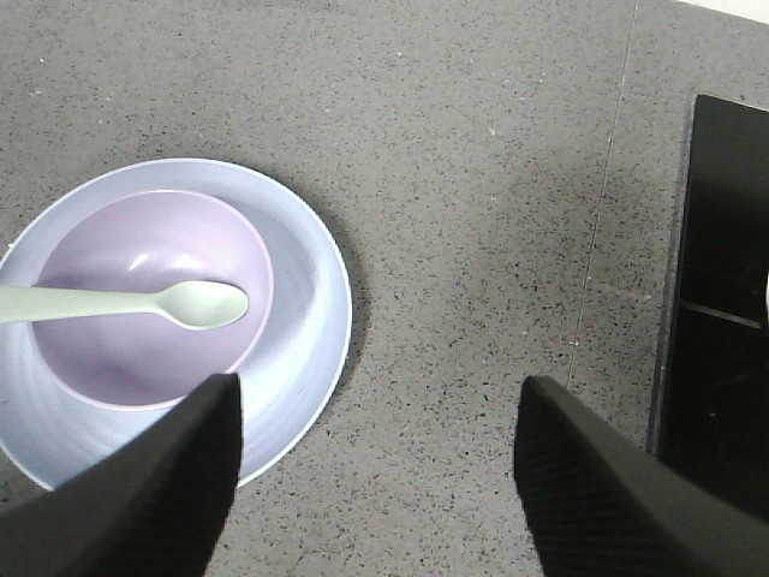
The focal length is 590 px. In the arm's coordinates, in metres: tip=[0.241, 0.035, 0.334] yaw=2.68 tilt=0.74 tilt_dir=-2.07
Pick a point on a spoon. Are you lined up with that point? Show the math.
Spoon: pixel (198, 305)
Going straight down, the gripper lands at: (359, 472)
Gap right in the picture ~ -0.106 m
Gap up in the picture ~ 0.099 m
Picture right, in the arm's axes = (cos(yaw), sin(yaw)) = (cos(2.68), sin(2.68)) = (-0.895, 0.445)
Picture up, in the arm's axes = (-sin(yaw), cos(yaw)) = (-0.445, -0.895)
Move = gap right * picture right + gap up * picture up = -0.106 * (-0.895, 0.445) + 0.099 * (-0.445, -0.895) = (0.051, -0.136) m
New position = tip + move = (0.241, 0.035) + (0.051, -0.136) = (0.292, -0.101) m
Distance to move = sqrt(0.051**2 + (-0.136)**2) = 0.145 m
Lined up (within 0.02 m)? 0.145 >= 0.02, so no
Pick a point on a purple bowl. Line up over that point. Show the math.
Purple bowl: pixel (150, 241)
Going straight down, the gripper lands at: (359, 472)
Gap right in the picture ~ -0.143 m
Gap up in the picture ~ 0.144 m
Picture right, in the arm's axes = (cos(yaw), sin(yaw)) = (cos(2.68), sin(2.68)) = (-0.895, 0.445)
Picture up, in the arm's axes = (-sin(yaw), cos(yaw)) = (-0.445, -0.895)
Move = gap right * picture right + gap up * picture up = -0.143 * (-0.895, 0.445) + 0.144 * (-0.445, -0.895) = (0.064, -0.193) m
New position = tip + move = (0.241, 0.035) + (0.064, -0.193) = (0.305, -0.158) m
Distance to move = sqrt(0.064**2 + (-0.193)**2) = 0.203 m
Lined up already (within 0.02 m)? 0.203 >= 0.02, so no
